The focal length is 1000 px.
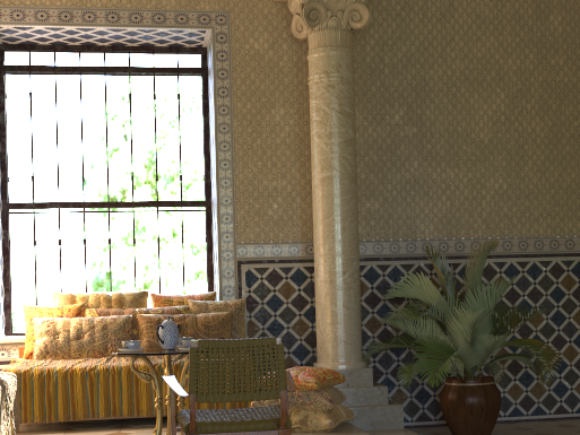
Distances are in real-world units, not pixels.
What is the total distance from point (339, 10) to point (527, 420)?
6.04m

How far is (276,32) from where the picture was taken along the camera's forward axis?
529 inches

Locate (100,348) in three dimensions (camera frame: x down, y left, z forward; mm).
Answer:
(1571, 2269, 11983)

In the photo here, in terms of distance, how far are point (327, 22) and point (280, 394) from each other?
7.00 meters

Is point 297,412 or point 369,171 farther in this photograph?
point 369,171

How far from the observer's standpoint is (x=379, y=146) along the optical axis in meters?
13.5

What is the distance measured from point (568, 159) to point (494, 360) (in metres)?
3.37

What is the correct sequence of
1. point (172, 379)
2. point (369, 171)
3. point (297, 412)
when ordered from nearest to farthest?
point (172, 379)
point (297, 412)
point (369, 171)

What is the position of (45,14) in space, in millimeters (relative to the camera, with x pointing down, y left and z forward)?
(-2561, 3081, 12999)

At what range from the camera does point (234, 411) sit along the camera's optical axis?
719 centimetres

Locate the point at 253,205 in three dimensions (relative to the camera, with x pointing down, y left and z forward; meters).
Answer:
(-0.16, 0.47, 13.20)

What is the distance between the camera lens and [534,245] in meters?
13.7

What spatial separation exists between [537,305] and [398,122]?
3.17 meters

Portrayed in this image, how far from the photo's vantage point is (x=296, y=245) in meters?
13.2

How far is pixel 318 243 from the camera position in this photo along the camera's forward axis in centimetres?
1250

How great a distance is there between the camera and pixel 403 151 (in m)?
13.5

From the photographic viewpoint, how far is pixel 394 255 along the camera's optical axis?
13.4 m

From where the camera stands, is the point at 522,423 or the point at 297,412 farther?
the point at 522,423

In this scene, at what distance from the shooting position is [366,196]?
13.4 metres

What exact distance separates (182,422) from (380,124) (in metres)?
7.43

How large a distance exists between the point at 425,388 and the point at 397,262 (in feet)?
5.70

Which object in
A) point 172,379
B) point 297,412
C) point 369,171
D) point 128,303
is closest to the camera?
point 172,379

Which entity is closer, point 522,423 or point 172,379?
point 172,379
